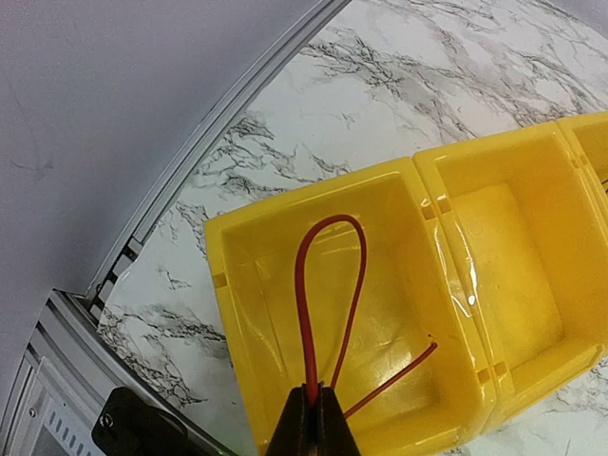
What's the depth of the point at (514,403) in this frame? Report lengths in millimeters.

157 millimetres

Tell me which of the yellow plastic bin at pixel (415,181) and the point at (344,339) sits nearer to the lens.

the yellow plastic bin at pixel (415,181)

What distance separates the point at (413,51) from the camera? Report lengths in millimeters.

289 millimetres

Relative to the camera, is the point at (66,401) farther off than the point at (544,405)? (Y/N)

Y

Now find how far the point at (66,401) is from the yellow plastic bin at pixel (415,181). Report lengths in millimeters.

346 millimetres

